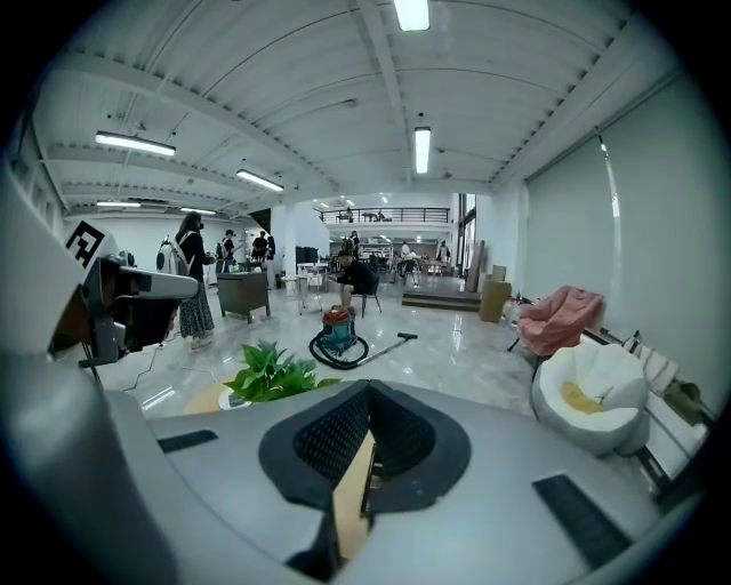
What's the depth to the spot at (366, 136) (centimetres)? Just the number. 200.0
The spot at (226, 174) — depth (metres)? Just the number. 2.510
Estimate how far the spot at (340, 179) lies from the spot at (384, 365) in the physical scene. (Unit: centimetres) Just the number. 386.7
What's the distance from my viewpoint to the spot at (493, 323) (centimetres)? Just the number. 249.9
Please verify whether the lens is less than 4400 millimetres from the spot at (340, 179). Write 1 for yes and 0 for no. 1
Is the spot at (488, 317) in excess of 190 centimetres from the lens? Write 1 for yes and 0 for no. 1
